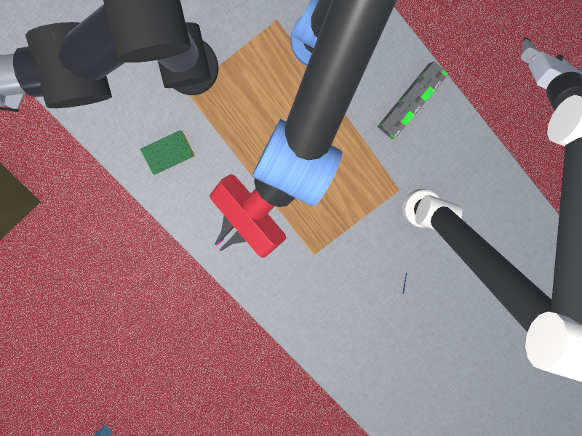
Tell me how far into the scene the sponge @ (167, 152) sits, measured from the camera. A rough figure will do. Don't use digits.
four feet

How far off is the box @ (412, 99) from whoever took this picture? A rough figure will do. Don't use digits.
four feet

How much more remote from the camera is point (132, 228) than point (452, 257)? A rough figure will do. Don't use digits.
three feet

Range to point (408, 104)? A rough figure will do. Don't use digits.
four feet

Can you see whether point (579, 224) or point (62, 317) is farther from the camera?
point (62, 317)

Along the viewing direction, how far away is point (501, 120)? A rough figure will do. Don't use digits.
seven feet

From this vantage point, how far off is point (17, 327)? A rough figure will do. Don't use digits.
seven feet

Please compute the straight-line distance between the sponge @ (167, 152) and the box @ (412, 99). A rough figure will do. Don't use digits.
two feet

